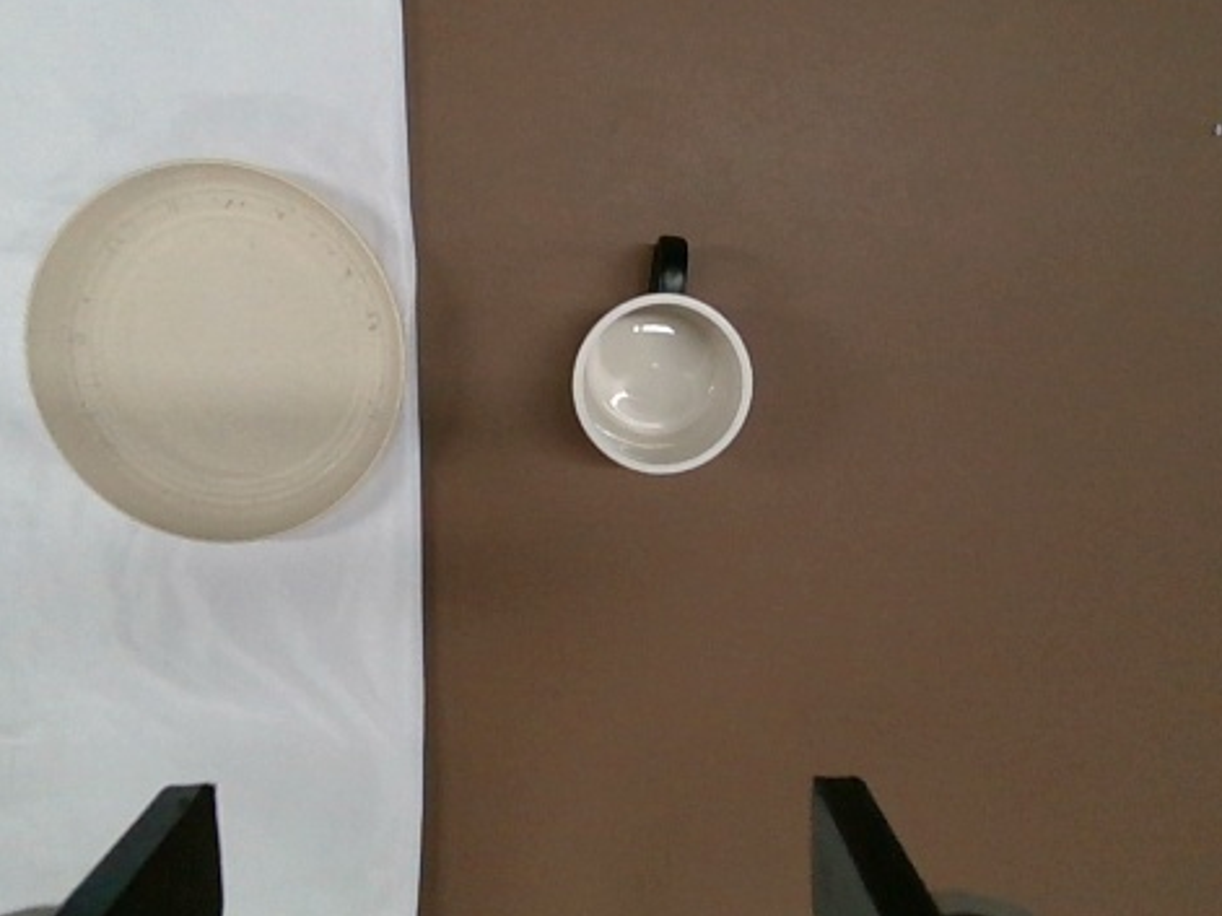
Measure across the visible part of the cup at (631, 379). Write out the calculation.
Actual size ≈ 10.4 cm
Edge pixels: (577, 411), (730, 323)
Apparent size = √((730 - 577)² + (411 - 323)²) = 177 px
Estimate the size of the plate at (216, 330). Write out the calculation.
Actual size ≈ 22.5 cm
Edge pixels: (215, 162), (215, 538)
Apparent size = 538 - 162 = 376 px
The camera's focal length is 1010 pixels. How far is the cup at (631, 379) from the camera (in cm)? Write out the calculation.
Distance from the camera = focal length · actual size / apparent size = 1010 · 10.4 / 177 = 59.3 cm
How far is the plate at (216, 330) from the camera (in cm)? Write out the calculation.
Distance from the camera = focal length · actual size / apparent size = 1010 · 22.5 / 376 = 60.4 cm
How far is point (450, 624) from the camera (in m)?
0.648
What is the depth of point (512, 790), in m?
0.666
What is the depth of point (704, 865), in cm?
67.4
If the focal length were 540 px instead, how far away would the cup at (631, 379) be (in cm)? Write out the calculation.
Distance from the camera = focal length · actual size / apparent size = 540 · 10.4 / 177 = 31.7 cm
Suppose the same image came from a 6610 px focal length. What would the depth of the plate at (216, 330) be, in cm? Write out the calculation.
Distance from the camera = focal length · actual size / apparent size = 6610 · 22.5 / 376 = 395.5 cm
